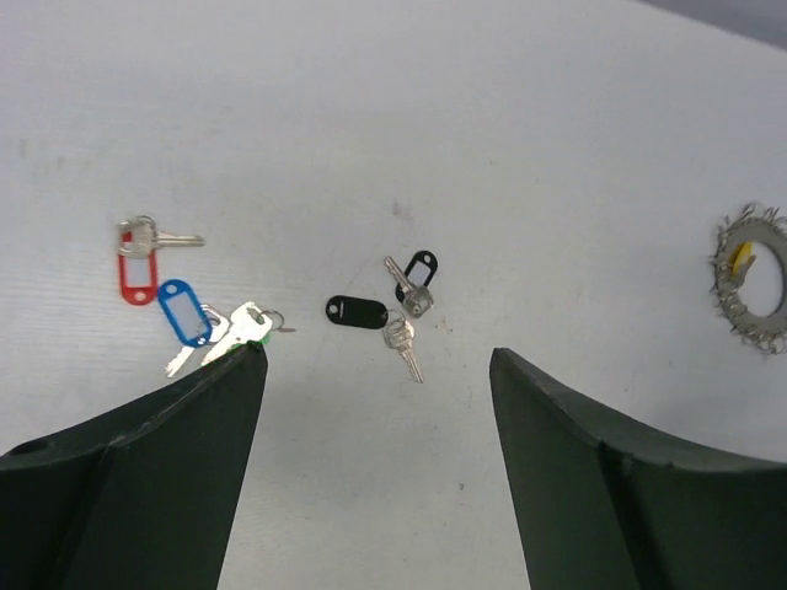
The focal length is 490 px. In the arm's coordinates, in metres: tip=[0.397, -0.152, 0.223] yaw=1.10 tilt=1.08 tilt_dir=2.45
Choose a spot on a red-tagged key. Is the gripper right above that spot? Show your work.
Red-tagged key: at (138, 271)
Spot straight below the gripper: (272, 364)
Offset right in the picture: about -0.090 m
Offset up in the picture: about 0.057 m
Picture right, in the arm's axes = (cos(yaw), sin(yaw)) = (cos(1.10), sin(1.10)) = (0.454, 0.891)
Picture up, in the arm's axes = (-sin(yaw), cos(yaw)) = (-0.891, 0.454)
Move = offset right * picture right + offset up * picture up = -0.090 * (0.454, 0.891) + 0.057 * (-0.891, 0.454) = (-0.092, -0.054) m
New position = tip + move = (0.397, -0.152) + (-0.092, -0.054) = (0.305, -0.206) m
Length of the move = sqrt((-0.092)^2 + (-0.054)^2) = 0.107 m
Lined up (within 0.02 m)? 0.107 >= 0.02, so no
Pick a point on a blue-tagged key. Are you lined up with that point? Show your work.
Blue-tagged key: at (178, 301)
Spot straight below the gripper: (272, 364)
Offset right in the picture: about -0.064 m
Offset up in the picture: about 0.039 m
Picture right, in the arm's axes = (cos(yaw), sin(yaw)) = (cos(1.10), sin(1.10)) = (0.454, 0.891)
Picture up, in the arm's axes = (-sin(yaw), cos(yaw)) = (-0.891, 0.454)
Move = offset right * picture right + offset up * picture up = -0.064 * (0.454, 0.891) + 0.039 * (-0.891, 0.454) = (-0.064, -0.039) m
New position = tip + move = (0.397, -0.152) + (-0.064, -0.039) = (0.333, -0.191) m
Length of the move = sqrt((-0.064)^2 + (-0.039)^2) = 0.075 m
Lined up (within 0.02 m)? 0.075 >= 0.02, so no
